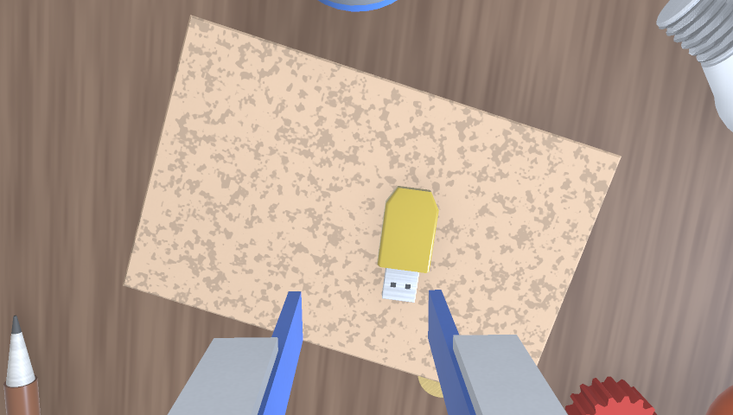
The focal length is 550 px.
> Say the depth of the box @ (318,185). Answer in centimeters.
The box @ (318,185) sits about 19.9 centimeters away.
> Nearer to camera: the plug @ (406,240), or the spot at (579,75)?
The plug @ (406,240) is closest.
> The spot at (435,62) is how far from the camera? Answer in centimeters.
24.3 centimeters or so.
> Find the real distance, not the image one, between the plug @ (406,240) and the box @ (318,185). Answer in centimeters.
Best guess: 3.7 centimeters.
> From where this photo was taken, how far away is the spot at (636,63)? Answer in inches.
Roughly 9.5 inches from the viewpoint.
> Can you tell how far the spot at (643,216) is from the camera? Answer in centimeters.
Its depth is about 25.4 centimeters.
